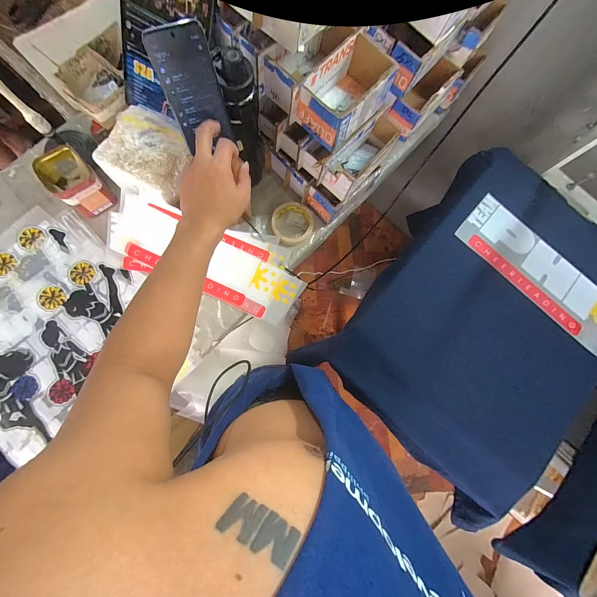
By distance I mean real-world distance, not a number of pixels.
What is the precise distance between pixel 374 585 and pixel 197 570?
96mm

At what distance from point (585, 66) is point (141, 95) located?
3.223 ft

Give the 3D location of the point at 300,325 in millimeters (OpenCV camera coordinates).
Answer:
(9, 136, 1362)

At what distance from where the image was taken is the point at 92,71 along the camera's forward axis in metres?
0.564

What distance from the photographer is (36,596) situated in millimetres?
94

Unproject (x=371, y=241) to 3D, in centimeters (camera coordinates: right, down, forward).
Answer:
(40.2, -31.5, 150.7)

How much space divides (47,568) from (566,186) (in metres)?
1.083

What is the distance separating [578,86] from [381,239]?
2.911 ft

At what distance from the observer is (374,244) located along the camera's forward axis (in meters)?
1.509

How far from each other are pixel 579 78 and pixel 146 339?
1071 millimetres

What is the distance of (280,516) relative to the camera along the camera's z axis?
5.95 inches

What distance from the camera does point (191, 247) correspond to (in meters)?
0.341

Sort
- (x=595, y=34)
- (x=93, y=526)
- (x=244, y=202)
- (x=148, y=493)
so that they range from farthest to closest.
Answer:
(x=595, y=34), (x=244, y=202), (x=148, y=493), (x=93, y=526)

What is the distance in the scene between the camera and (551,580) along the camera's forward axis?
49.5 cm

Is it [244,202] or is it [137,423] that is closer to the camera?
[137,423]

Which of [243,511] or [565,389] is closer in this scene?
[243,511]

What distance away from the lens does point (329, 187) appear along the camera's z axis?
573mm

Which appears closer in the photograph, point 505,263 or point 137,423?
point 137,423

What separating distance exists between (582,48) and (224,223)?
35.68 inches

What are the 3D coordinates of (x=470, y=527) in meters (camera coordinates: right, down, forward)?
(0.323, 0.429, 0.511)

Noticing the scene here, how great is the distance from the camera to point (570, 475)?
0.568 m

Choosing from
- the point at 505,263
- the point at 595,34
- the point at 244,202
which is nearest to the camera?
the point at 244,202

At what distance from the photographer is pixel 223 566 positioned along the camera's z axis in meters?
0.122
